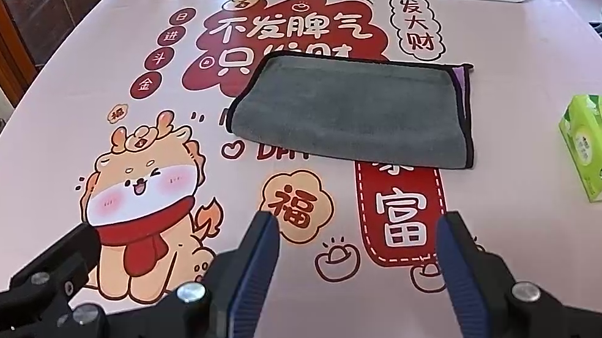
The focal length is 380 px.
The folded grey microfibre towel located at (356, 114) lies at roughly 48 cm from the camera.
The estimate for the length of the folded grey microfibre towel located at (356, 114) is 31 cm.
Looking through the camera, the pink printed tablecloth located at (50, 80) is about 55 cm away.
